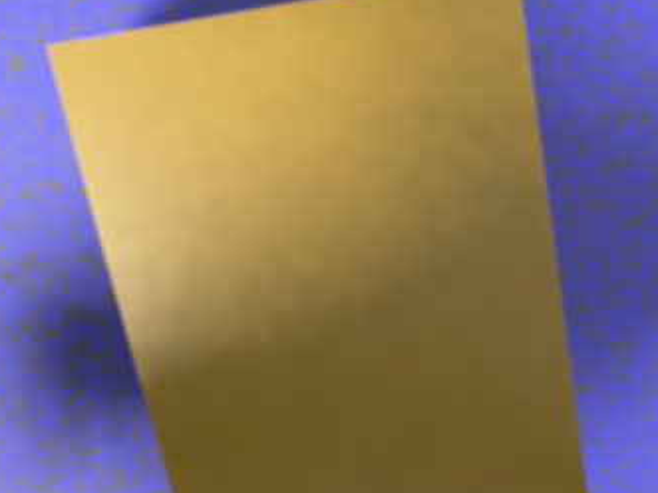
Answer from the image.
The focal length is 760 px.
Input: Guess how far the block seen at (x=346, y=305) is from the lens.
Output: Approximately 0.080 m.
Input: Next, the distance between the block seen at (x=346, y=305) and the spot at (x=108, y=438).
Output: Approximately 0.059 m.
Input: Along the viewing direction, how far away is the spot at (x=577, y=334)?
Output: Approximately 0.129 m.
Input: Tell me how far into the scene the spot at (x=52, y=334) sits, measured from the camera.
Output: Approximately 0.116 m.
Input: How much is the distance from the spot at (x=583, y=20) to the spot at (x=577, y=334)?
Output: Approximately 0.053 m.
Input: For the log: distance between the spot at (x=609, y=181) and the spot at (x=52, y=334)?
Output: Approximately 0.092 m.
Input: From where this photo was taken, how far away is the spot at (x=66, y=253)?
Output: Approximately 0.114 m.
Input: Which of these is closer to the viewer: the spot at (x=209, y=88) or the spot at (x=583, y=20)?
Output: The spot at (x=209, y=88).
